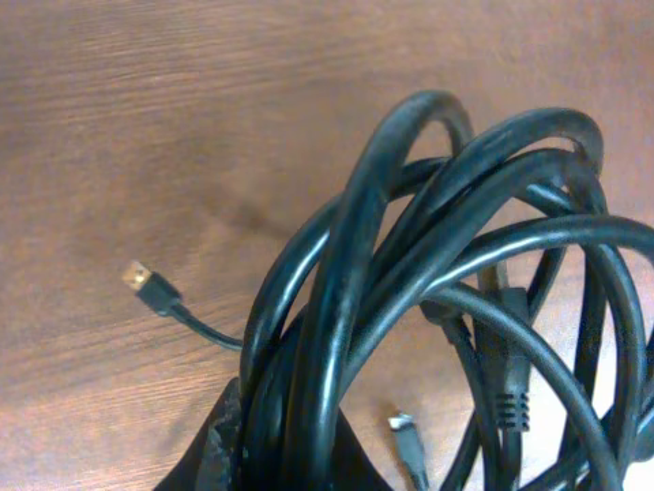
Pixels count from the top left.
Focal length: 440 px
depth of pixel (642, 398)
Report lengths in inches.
That's 5.0 in.
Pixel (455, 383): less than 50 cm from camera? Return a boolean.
true
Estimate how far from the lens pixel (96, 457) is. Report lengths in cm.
It's about 25.6 cm away.
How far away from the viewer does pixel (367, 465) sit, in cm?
6.2 cm from the camera.
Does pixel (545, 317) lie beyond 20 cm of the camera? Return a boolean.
true
